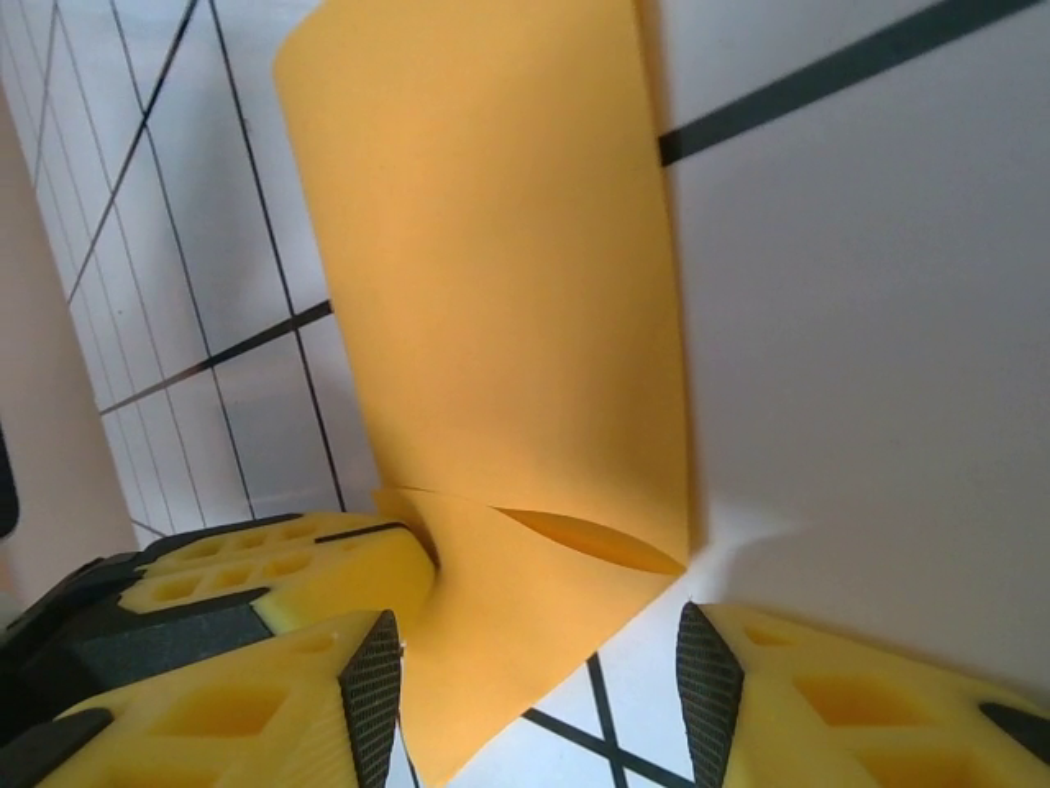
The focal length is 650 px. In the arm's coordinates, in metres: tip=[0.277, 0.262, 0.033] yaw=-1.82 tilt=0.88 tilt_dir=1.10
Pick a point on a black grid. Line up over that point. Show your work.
Black grid: pixel (829, 77)
Spot straight below the gripper: (632, 587)
Gap right in the image ≈ 0.024 m
Gap up in the image ≈ 0.072 m
Image right, in the arm's axes = (cos(yaw), sin(yaw)) = (cos(-1.82), sin(-1.82)) = (-0.247, -0.969)
Image up, in the arm's axes = (-sin(yaw), cos(yaw)) = (0.969, -0.247)
Move = gap right · image right + gap up · image up = 0.024 · (-0.247, -0.969) + 0.072 · (0.969, -0.247) = (0.064, -0.041) m
New position = tip + move = (0.277, 0.262) + (0.064, -0.041) = (0.341, 0.221) m
Length of the move = √(0.064² + (-0.041)²) = 0.076 m
Lined up to begin with (within 0.02 m)? 0.076 ≥ 0.02, so no
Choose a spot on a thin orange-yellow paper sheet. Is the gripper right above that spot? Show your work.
Thin orange-yellow paper sheet: pixel (476, 135)
Spot straight below the gripper: (632, 587)
Gap right in the image ≈ -0.034 m
Gap up in the image ≈ 0.072 m
Image right, in the arm's axes = (cos(yaw), sin(yaw)) = (cos(-1.82), sin(-1.82)) = (-0.247, -0.969)
Image up, in the arm's axes = (-sin(yaw), cos(yaw)) = (0.969, -0.247)
Move = gap right · image right + gap up · image up = -0.034 · (-0.247, -0.969) + 0.072 · (0.969, -0.247) = (0.078, 0.015) m
New position = tip + move = (0.277, 0.262) + (0.078, 0.015) = (0.355, 0.277) m
Length of the move = √(0.078² + 0.015²) = 0.079 m
Lined up (within 0.02 m)? 0.079 ≥ 0.02, so no
